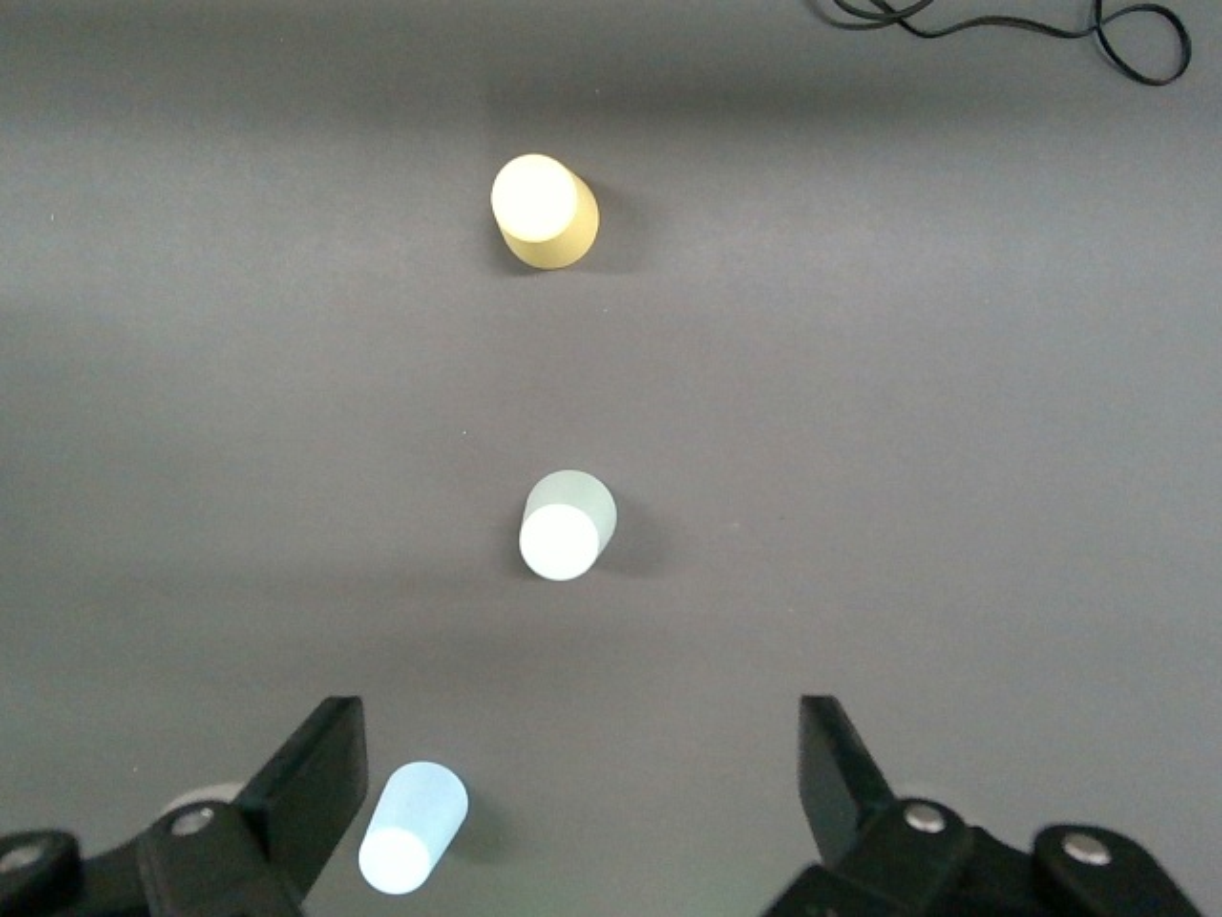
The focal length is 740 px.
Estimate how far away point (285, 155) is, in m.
0.574
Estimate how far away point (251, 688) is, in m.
0.646
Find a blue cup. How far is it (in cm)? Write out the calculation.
Pixel: (411, 830)
Opposite edges: (376, 807), (446, 849)
Apparent size = √((446 − 376)² + (849 − 807)²) = 82 px
True size ≈ 6.7 cm
Depth = focal length × true size / apparent size = 740 × 6.7 / 82 = 60.5 cm
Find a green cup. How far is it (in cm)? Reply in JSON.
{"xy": [566, 526], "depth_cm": 51.7}
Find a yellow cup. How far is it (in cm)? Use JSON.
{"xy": [541, 209], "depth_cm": 48.8}
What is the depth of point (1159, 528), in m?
0.594
